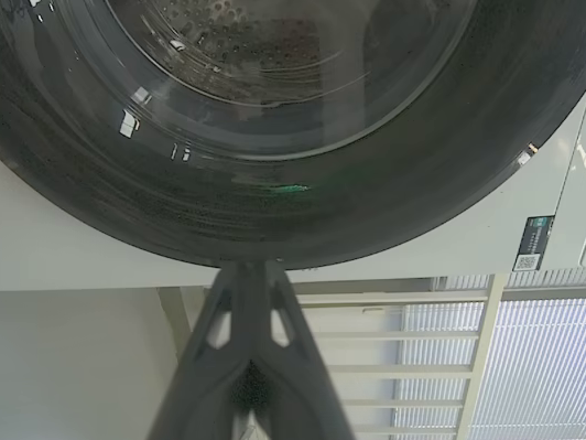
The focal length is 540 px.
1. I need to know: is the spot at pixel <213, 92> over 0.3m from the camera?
yes
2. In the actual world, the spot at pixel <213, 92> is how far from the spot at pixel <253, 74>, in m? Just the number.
0.039
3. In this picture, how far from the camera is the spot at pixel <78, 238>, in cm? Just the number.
51.6
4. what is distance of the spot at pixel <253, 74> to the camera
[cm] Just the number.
45.9
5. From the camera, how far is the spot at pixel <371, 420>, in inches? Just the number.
93.7
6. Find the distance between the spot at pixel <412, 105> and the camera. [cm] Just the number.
41.9
